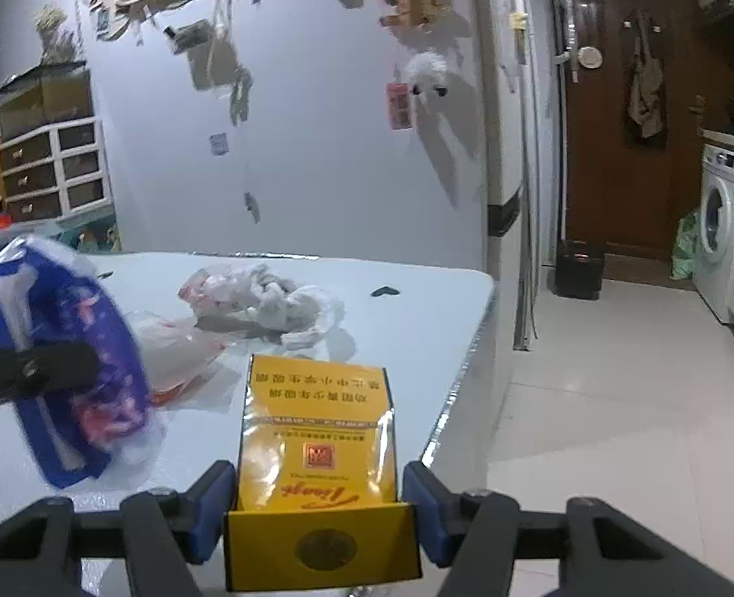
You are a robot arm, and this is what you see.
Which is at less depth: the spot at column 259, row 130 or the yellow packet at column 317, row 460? That would be the yellow packet at column 317, row 460.
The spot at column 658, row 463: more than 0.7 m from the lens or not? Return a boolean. true
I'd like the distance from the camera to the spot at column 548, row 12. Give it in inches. 88.7 in or so.
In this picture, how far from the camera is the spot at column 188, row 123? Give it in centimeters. Somewhere near 121.7 cm.
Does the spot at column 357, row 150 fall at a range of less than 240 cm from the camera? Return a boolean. true
